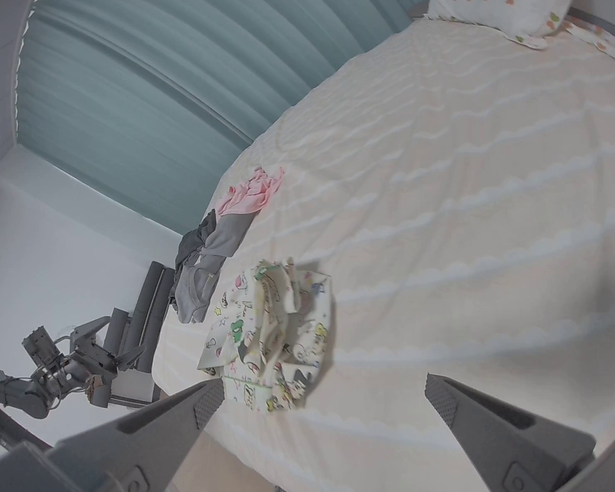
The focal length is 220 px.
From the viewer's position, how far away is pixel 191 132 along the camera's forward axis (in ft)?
4.820

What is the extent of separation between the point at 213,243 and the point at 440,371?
651 millimetres

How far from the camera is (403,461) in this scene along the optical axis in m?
0.124

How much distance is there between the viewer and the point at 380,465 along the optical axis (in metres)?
0.133

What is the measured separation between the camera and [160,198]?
2.035m

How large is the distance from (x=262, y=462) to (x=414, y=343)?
0.280 metres

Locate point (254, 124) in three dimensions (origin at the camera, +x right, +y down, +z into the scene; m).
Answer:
(-0.379, -0.869, 1.443)

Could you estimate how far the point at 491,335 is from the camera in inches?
5.30

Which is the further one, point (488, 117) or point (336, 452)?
point (488, 117)

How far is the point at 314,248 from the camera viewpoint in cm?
35.8

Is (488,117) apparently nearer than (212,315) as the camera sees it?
Yes

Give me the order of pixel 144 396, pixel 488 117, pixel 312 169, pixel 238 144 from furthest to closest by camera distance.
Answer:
pixel 144 396 → pixel 238 144 → pixel 312 169 → pixel 488 117

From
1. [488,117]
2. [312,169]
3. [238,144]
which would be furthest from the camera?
[238,144]

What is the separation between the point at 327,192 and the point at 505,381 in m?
0.384

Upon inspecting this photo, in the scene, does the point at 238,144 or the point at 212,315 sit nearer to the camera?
the point at 212,315

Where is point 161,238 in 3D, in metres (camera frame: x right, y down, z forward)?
(-1.757, -0.125, 2.343)

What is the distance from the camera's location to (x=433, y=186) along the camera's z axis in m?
0.246

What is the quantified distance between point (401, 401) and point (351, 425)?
62mm

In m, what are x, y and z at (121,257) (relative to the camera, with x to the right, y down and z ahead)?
(-2.074, 0.061, 1.975)

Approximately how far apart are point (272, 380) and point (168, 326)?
910mm

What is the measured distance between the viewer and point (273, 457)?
20.9 cm

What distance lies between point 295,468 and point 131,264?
2.712 metres

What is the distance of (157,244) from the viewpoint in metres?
2.291
